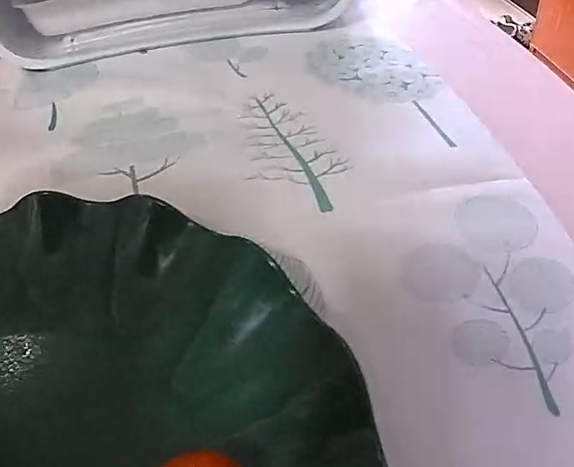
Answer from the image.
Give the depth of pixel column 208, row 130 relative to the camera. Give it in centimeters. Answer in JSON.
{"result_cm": 25.3}
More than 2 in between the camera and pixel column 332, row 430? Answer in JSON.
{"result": true}
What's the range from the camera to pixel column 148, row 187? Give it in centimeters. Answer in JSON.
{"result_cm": 22.5}
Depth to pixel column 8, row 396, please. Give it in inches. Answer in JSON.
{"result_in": 5.8}
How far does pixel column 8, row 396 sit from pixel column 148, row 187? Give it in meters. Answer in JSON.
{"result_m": 0.113}
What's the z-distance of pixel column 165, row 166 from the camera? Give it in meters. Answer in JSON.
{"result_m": 0.235}
